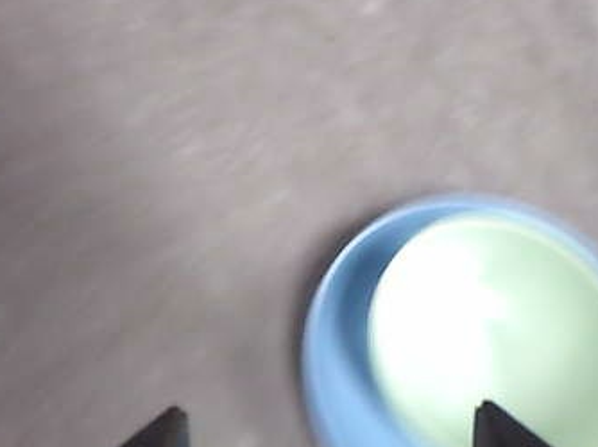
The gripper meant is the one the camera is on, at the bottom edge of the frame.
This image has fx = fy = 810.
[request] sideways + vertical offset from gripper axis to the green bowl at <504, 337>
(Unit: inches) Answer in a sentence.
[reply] Aligning the claw with the green bowl at <504, 337> in the gripper frame takes 3.7 in to the right and 5.6 in down.
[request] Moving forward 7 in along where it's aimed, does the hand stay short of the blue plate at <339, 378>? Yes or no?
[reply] Yes.
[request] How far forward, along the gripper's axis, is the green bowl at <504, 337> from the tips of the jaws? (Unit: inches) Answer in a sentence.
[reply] Ignoring sideways offset, the green bowl at <504, 337> is ahead of the fingertips along the approach axis by 11.9 in.
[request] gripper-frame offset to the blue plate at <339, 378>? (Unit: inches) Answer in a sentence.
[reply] The fingertips will meet the blue plate at <339, 378> after a gripper-frame move of 0.1 in to the right, 5.7 in down and 10.2 in forward.
